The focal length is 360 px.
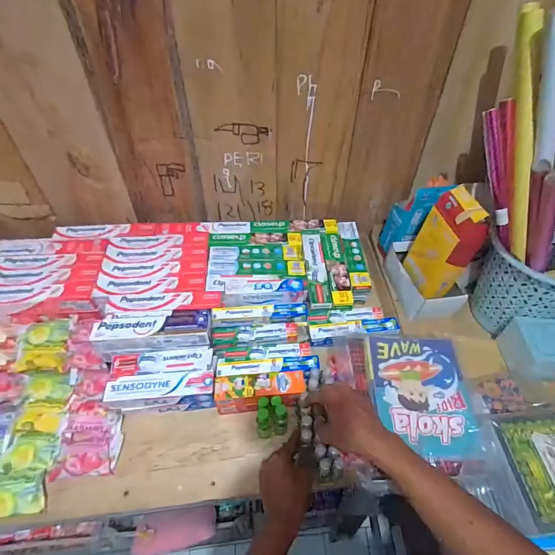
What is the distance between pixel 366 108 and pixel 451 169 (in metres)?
0.28

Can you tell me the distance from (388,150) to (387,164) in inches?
1.43

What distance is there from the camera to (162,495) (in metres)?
0.58

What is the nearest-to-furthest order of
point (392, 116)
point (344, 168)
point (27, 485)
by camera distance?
1. point (27, 485)
2. point (392, 116)
3. point (344, 168)

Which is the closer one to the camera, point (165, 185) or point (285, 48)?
point (285, 48)

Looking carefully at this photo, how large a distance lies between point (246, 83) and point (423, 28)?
0.35 metres

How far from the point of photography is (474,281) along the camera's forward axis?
83.6 centimetres

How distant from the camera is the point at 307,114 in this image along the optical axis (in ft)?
2.65

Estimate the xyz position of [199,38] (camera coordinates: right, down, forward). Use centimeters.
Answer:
(-13.9, -43.8, 70.4)

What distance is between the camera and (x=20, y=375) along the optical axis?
69.6 centimetres

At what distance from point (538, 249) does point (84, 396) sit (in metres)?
0.83

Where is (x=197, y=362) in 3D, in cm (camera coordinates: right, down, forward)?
(-14.2, 15.6, 65.8)

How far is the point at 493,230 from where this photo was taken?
691 millimetres

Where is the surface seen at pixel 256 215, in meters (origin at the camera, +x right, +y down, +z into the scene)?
(-0.050, -0.160, 0.967)

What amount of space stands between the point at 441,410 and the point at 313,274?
15.52 inches

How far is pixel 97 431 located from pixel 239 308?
322 mm

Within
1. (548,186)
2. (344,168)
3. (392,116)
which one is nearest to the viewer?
(548,186)

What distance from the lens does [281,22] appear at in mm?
692

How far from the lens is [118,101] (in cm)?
77.6

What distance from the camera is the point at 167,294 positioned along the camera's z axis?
0.77 m

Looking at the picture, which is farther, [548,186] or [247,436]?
[247,436]

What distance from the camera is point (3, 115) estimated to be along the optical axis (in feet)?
2.58

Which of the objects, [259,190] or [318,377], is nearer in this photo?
[318,377]
